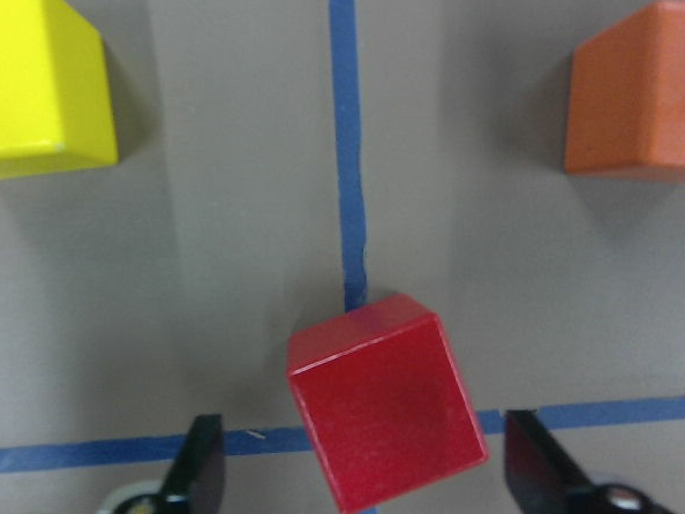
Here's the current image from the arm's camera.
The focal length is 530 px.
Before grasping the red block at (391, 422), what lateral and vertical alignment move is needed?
Right 0.9 cm; up 0.3 cm.
